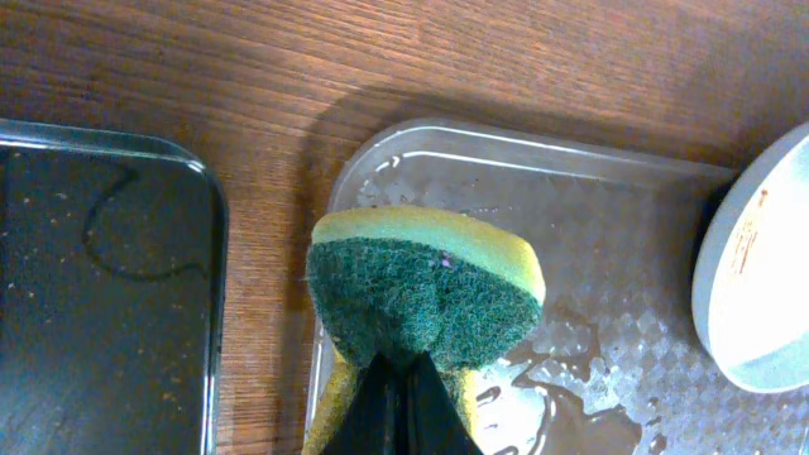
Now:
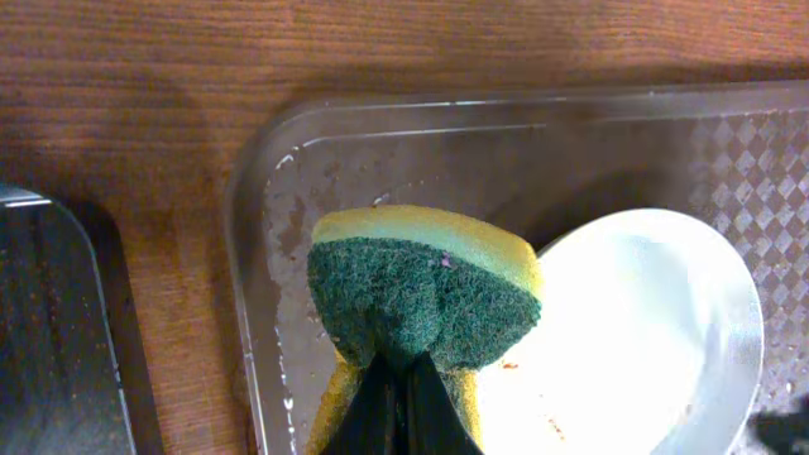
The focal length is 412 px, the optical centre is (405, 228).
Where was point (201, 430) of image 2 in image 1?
[246, 408]
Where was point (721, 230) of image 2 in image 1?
hidden
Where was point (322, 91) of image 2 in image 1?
[430, 109]
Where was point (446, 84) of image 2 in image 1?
[536, 125]
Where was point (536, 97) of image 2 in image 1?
[607, 154]
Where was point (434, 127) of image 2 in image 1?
[518, 162]
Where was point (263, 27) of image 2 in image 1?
[392, 39]
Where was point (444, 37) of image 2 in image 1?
[542, 83]
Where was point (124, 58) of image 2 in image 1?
[263, 40]
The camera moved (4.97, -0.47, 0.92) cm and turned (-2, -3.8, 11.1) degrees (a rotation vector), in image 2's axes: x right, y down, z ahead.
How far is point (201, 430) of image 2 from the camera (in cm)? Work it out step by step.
In image 1: (246, 408)
Lens distortion: small
Corrected for the turn = (246, 408) rotated by (2, 3.8, -11.1) degrees = (313, 411)
Disparity in x = 313 − 201 = 112 px
Pixels from centre = 313 − 405 = -92 px
Depth = (focal length × move right − pixels from centre × move ahead) / disparity = (412 × 4.97 − (-92) × 0.92) / 112 = (2047.64 − (-84.64)) / 112 = 2132.28 / 112 = 19.0 cm
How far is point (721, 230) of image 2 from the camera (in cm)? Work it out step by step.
In image 1: hidden, so can't triangulate
Estimated depth ≈ 25.3 cm
